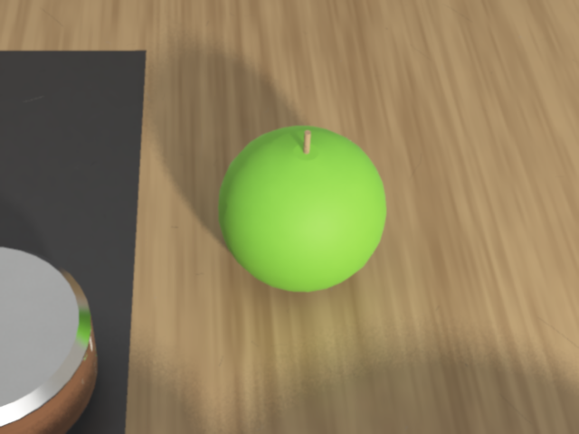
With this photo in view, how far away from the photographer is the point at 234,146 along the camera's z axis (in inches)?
19.67

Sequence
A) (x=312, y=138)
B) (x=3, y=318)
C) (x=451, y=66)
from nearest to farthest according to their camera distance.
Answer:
(x=3, y=318) < (x=312, y=138) < (x=451, y=66)

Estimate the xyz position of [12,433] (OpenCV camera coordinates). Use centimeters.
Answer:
(-9.6, 7.5, 35.9)

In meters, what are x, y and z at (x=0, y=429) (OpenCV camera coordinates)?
(-0.099, 0.073, 0.355)

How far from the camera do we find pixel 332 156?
0.41 meters

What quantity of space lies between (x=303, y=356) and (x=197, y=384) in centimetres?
4.4

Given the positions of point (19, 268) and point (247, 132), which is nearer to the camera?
point (19, 268)

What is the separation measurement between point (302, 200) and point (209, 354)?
74 millimetres

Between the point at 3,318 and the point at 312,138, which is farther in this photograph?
the point at 312,138

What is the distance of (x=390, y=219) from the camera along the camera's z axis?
0.47 metres

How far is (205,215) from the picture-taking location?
1.534 feet

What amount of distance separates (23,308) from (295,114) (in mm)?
189

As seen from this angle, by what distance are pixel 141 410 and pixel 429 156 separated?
19.2 centimetres

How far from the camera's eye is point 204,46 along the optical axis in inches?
21.74

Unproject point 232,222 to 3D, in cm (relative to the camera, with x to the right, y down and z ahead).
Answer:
(-2.3, 0.2, 41.0)

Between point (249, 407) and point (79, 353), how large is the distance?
0.229 feet

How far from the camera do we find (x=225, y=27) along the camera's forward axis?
0.56 m

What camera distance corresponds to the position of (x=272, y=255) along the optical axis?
40.2cm

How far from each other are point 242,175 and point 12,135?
0.15 metres

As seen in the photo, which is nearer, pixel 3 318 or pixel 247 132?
pixel 3 318

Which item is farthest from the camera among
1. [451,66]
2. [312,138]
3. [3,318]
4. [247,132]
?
[451,66]

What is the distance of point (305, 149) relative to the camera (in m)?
0.40

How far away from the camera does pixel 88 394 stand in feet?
1.28
